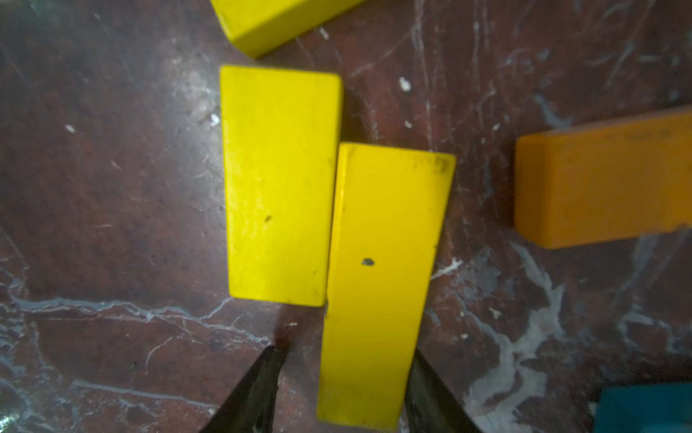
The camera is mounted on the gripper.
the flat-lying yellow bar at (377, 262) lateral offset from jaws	0.01 m right.
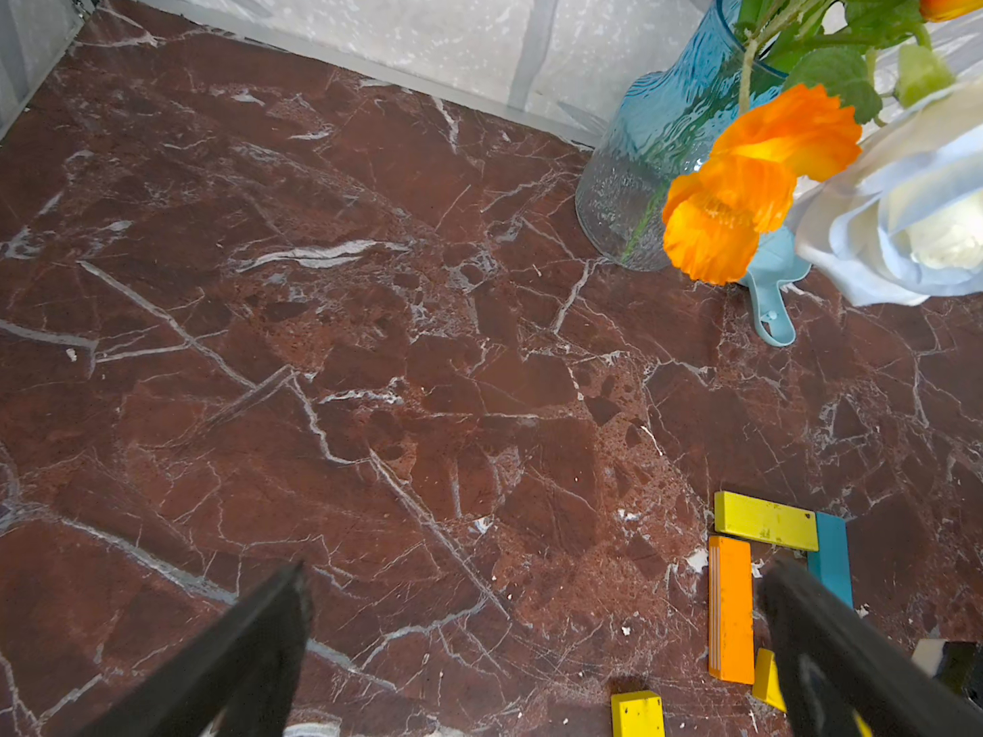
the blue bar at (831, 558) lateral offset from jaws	0.24 m right.
